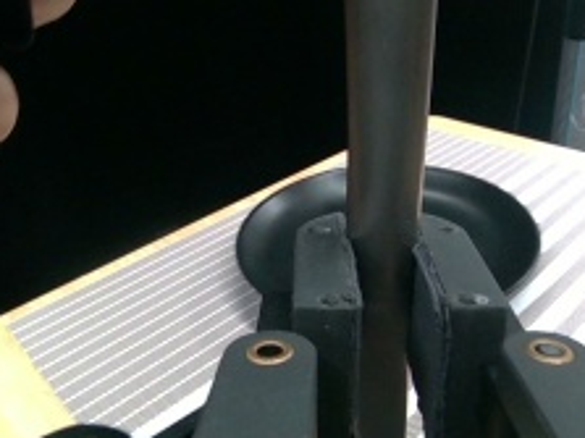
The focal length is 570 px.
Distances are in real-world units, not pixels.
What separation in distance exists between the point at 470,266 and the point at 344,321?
0.022 meters

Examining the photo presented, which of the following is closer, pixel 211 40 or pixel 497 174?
pixel 497 174

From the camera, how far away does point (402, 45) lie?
79 mm

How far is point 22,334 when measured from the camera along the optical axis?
0.393 metres

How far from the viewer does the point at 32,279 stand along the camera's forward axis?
3.588 ft

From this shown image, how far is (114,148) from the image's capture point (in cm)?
113.5

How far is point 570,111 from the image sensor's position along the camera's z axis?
152.7 centimetres

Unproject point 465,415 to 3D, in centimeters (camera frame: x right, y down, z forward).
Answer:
(2.4, 2.7, 7.7)

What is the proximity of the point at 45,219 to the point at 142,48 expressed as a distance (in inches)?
14.54

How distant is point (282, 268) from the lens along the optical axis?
40.5cm

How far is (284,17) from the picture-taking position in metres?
1.326

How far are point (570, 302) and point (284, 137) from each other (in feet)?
3.714

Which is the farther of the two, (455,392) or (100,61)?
(100,61)

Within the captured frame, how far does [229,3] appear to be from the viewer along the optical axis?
3.989 feet

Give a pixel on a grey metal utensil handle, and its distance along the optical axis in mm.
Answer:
[386,72], 80 mm

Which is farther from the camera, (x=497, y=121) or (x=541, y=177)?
(x=497, y=121)

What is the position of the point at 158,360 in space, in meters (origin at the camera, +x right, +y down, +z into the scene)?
(-0.081, 0.087, 0.354)

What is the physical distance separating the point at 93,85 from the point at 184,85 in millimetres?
196
